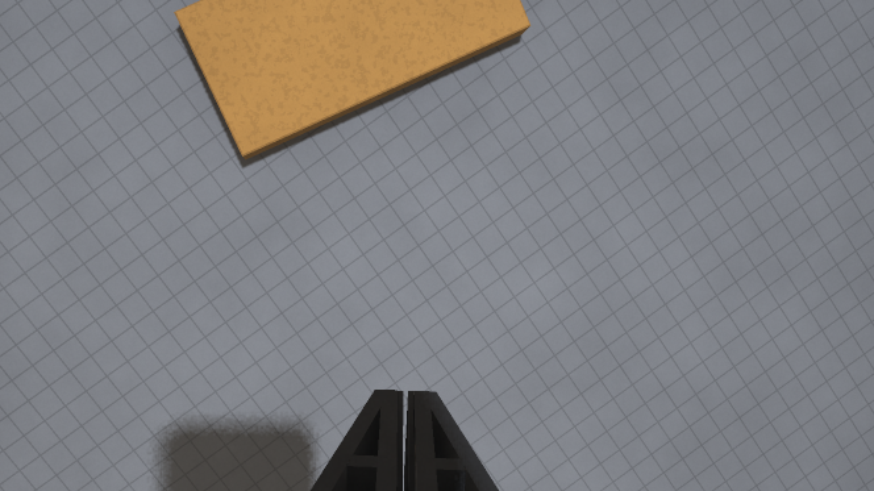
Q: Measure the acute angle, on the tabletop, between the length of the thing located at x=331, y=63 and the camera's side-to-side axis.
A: ~24 deg
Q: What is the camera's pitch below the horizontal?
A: ~82 deg
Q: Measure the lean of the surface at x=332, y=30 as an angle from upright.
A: ~90 deg
